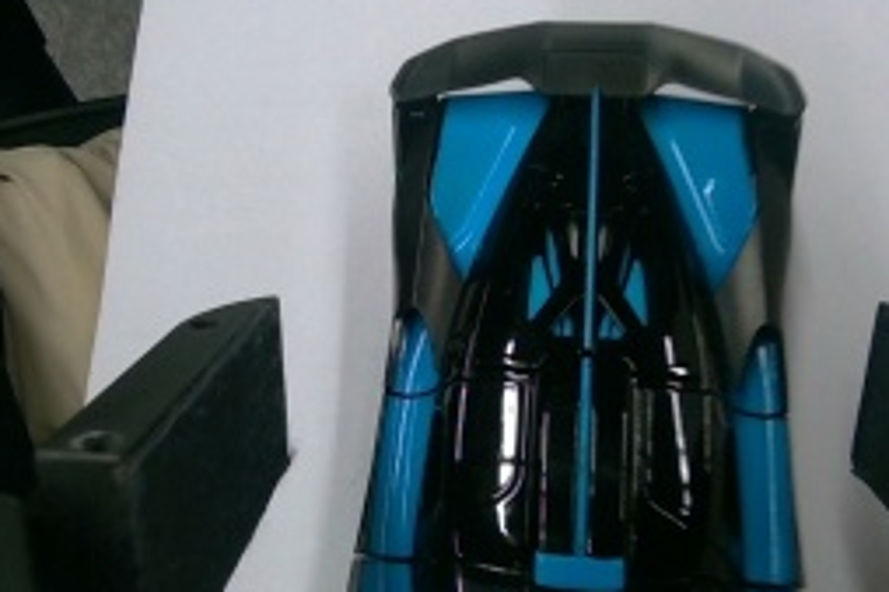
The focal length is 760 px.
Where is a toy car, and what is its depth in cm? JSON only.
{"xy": [575, 572], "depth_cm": 9.6}
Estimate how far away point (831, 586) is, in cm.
12.5
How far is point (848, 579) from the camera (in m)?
0.125
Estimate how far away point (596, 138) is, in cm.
12.5
